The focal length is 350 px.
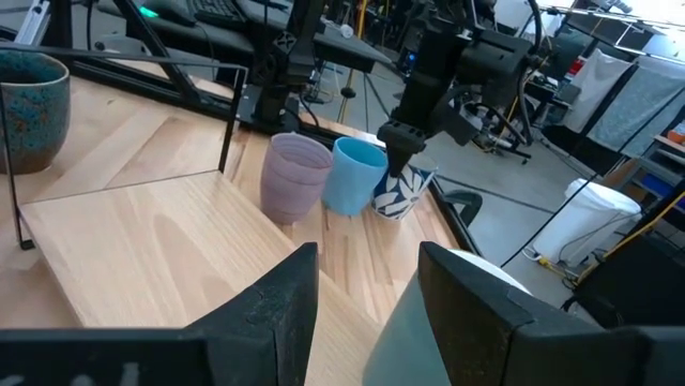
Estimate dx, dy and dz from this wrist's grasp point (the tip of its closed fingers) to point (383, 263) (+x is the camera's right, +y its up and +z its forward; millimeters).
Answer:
(52, -77, 381)

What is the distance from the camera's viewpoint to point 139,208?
348 millimetres

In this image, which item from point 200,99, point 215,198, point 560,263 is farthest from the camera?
point 560,263

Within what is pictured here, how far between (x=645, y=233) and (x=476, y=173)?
171.0 cm

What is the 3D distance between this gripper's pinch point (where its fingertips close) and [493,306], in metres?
0.05

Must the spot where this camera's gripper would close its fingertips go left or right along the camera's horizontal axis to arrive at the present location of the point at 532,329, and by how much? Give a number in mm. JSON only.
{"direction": "right", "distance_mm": 22}

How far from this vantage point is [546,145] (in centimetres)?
533.0

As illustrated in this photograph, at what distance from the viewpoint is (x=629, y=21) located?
14.340 ft

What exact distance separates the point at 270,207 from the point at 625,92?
18.429 feet

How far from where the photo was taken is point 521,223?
9.902 ft

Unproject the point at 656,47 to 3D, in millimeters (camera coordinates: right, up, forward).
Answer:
(3934, 1830, 4253)

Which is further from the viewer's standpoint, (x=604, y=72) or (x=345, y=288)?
(x=604, y=72)

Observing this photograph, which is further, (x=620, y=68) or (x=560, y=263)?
(x=620, y=68)

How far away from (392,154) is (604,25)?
581.6 centimetres

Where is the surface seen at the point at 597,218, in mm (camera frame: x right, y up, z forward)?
(1761, -154, 2334)

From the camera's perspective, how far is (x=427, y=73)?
1.430ft

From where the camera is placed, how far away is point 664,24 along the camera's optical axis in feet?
13.63

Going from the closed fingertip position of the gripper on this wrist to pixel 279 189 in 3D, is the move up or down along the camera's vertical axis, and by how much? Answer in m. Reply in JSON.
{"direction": "up", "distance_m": 0.026}

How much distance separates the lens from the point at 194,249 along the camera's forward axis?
1.091 feet

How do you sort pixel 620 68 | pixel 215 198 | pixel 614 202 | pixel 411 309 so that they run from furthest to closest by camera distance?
pixel 620 68, pixel 614 202, pixel 215 198, pixel 411 309

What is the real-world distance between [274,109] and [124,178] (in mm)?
313

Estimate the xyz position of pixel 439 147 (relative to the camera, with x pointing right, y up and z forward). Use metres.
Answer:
(1.130, 0.543, 3.911)

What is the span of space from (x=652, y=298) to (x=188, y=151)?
2.37 metres

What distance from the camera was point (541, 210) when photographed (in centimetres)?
341.3

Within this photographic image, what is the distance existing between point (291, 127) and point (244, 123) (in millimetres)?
93

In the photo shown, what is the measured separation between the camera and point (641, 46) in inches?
171.95

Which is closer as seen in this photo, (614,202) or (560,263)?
(614,202)
